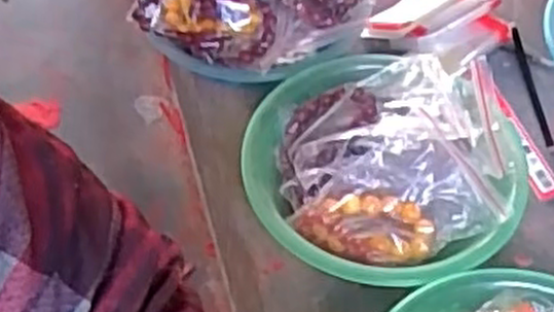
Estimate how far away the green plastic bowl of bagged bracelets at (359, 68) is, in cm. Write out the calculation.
Opposite edges: (239, 169), (526, 169)
True size ≈ 25.2 cm
Size in the image = 526 - 239 = 287 px
Focal length ≈ 820 px
Distance from the camera = focal length · true size / size in the image = 820 · 25.2 / 287 = 72.0 cm
